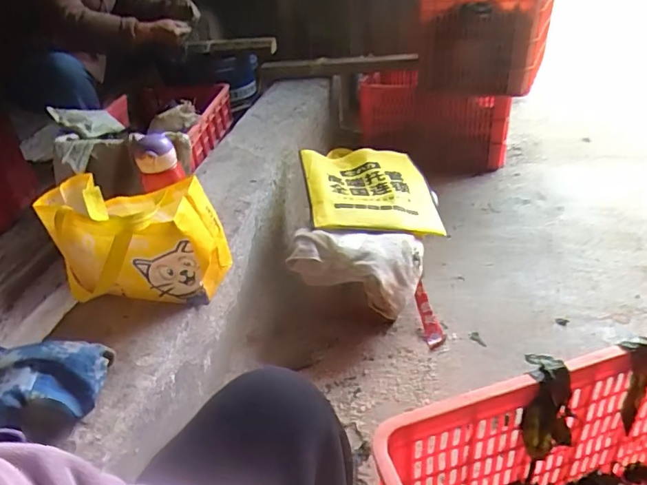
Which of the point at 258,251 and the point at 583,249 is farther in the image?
the point at 583,249

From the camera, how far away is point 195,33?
1.830 meters

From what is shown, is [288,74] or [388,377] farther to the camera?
[288,74]

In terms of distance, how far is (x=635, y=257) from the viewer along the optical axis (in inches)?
47.69

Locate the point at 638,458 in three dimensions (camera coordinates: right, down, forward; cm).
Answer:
(48.5, 33.2, 75.9)

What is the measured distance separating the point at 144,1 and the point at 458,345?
63.30 inches

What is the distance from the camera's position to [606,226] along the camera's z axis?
4.368 ft

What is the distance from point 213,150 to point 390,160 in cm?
49.4

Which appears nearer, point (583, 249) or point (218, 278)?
point (218, 278)

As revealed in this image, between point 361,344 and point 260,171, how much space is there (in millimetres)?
482

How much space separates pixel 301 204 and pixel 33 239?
0.794 meters

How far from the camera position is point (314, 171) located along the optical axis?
113.2 cm

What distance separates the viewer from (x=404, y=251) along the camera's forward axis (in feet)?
3.352

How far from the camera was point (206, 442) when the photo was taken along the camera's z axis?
38.9 centimetres

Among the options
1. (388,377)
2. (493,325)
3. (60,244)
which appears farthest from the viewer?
(493,325)

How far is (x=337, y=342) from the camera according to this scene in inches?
41.59

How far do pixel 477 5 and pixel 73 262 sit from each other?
1.270 m

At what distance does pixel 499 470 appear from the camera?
2.122 feet

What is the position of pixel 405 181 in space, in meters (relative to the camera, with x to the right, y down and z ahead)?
(0.193, -0.144, 1.166)

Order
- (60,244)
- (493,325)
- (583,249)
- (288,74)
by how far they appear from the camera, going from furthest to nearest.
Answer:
(288,74) → (583,249) → (493,325) → (60,244)

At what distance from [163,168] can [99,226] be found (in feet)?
0.651

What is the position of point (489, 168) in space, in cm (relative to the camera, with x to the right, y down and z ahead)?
(61.4, -27.4, 182.9)

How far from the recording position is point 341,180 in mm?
1172
